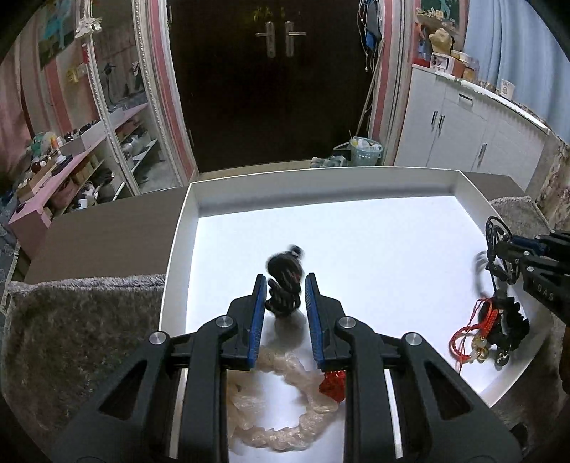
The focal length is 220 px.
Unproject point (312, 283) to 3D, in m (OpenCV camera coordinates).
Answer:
(0.014, 0.028, 0.107)

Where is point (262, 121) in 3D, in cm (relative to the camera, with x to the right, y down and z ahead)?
(-16.8, -78.6, 150.8)

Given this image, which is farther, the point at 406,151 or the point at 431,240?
the point at 406,151

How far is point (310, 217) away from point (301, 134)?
62.67 inches

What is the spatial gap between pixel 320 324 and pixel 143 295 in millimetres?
154

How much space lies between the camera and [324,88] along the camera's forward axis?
1.359m

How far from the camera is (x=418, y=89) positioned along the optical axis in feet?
3.315

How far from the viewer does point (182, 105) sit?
129.3 centimetres

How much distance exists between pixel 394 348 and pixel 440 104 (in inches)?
54.88

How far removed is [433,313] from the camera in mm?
137

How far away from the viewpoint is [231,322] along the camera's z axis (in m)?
0.076

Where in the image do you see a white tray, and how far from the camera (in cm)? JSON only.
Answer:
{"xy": [185, 228], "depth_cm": 17.1}

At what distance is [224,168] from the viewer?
1.747 metres

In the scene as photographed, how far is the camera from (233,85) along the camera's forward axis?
1269 mm

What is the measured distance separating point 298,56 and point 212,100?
2.223 feet

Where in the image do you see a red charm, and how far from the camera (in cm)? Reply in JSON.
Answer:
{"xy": [333, 386], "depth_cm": 9.9}

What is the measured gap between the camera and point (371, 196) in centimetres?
22.8

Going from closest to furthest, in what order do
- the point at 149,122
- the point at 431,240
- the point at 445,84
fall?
1. the point at 431,240
2. the point at 445,84
3. the point at 149,122

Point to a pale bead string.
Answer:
(281, 427)
